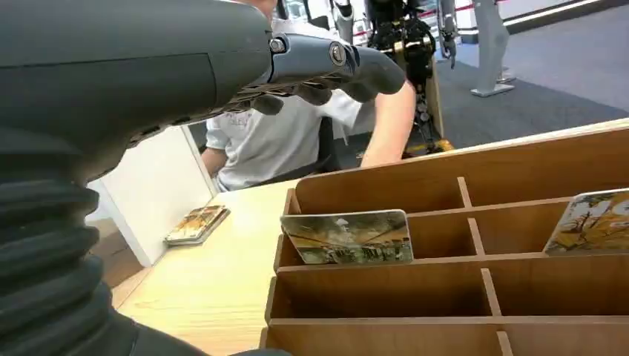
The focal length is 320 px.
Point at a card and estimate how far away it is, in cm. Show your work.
Location: (347, 237)
Edge pixels: (292, 241), (409, 235)
Apparent size = √((409 − 292)² + (241 − 235)²) = 117 px
Real size ≈ 5.1 cm
Depth = focal length × real size ÷ apparent size = 320 × 5.1 ÷ 117 = 13.9 cm
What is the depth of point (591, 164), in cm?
15.6
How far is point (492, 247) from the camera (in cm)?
15.7
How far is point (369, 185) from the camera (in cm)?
18.5
